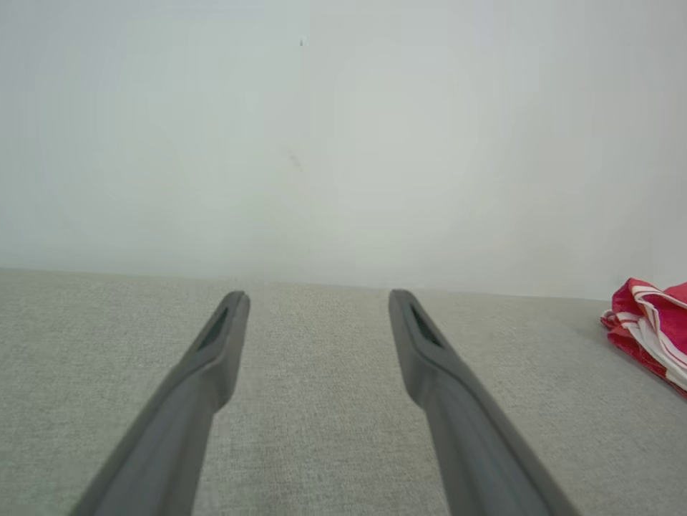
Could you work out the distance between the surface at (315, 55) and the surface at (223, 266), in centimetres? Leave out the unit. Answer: 35.9
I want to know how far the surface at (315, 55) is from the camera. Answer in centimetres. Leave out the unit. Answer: 50.3
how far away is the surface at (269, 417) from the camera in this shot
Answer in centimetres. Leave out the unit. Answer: 19.7
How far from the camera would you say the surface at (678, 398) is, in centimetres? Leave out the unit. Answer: 32.6
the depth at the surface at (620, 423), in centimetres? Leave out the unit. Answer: 26.9
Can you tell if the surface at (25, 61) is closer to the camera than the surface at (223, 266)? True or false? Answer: True
